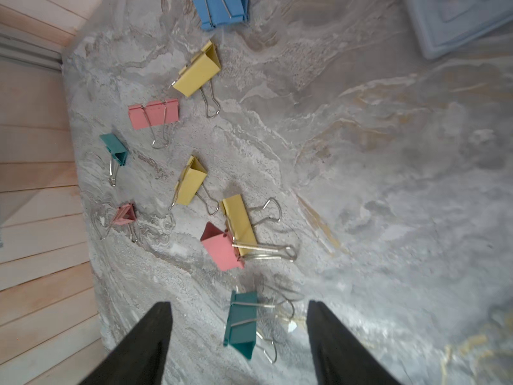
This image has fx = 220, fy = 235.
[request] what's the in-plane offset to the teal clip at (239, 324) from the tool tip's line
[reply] 0.1 cm to the left / 8.3 cm down
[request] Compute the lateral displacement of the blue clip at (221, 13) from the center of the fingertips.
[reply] 1.8 cm to the left
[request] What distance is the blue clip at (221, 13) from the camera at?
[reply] About 18.4 cm
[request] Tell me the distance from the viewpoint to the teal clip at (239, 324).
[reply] About 17.6 cm
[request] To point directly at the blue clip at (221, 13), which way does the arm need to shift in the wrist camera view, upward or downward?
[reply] Up
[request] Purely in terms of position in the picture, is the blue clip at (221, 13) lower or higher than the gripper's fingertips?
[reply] Higher
